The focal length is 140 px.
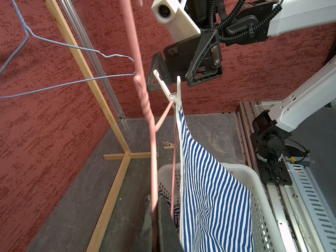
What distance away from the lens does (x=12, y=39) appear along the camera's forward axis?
1.388 feet

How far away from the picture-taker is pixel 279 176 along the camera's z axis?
1.483 feet

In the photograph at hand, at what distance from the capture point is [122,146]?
59.4cm

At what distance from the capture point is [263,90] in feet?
2.284

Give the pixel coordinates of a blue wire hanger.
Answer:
[53,86]

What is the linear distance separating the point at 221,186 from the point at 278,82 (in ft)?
2.047

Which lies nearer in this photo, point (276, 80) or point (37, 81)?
point (37, 81)

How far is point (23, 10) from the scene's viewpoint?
0.454 m

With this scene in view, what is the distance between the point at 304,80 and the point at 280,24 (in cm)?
51.8

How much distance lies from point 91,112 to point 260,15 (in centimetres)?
75.6

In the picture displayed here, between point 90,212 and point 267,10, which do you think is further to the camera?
point 90,212

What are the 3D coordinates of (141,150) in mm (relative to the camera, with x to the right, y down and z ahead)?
(-131, 109, 665)

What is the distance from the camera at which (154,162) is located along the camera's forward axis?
9.3 cm

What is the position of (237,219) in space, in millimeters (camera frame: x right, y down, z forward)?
(122, 157, 266)

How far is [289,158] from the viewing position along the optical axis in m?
0.500

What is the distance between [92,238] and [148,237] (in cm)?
46.3

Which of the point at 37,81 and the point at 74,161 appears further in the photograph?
the point at 74,161

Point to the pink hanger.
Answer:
(153, 139)

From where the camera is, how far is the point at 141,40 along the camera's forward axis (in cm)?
65.5
